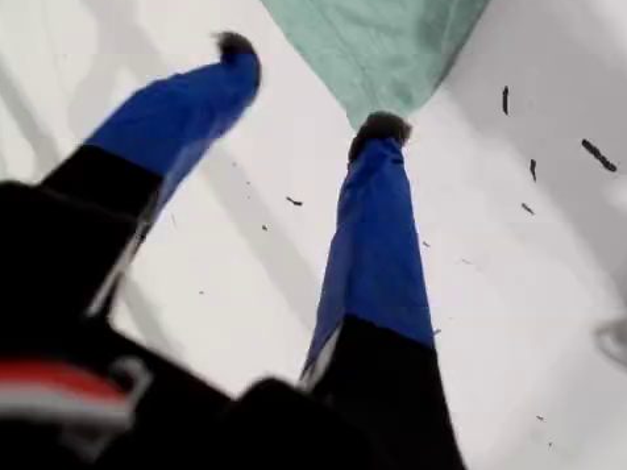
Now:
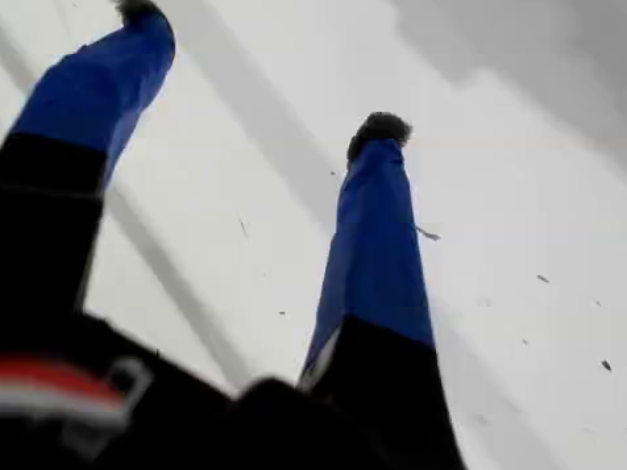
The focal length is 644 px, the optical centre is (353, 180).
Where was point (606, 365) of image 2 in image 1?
hidden
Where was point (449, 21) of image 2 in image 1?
[301, 10]
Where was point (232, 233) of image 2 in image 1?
[166, 213]
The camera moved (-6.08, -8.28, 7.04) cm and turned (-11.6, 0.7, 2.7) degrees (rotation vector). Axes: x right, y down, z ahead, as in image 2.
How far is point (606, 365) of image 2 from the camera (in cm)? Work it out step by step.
Same point in image 1: hidden, so can't triangulate
Estimated depth ≈ 22.7 cm
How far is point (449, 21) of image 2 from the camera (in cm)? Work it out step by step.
Same point in image 1: (301, 10)
Lens distortion: small
Corrected for the turn = (301, 10) rotated by (11.6, -0.7, -2.7) degrees = (277, -137)
Shift in x = 277 - 449 = -172 px
Pixels from centre = 277 - 353 = -76 px
Depth = (focal length × move right - pixels from centre × move ahead) / shift = (644 × (-6.08) - (-76) × 7.04) / (-172) = (-3915.52 - (-535.04)) / (-172) = -3380.48 / (-172) = 19.7 cm
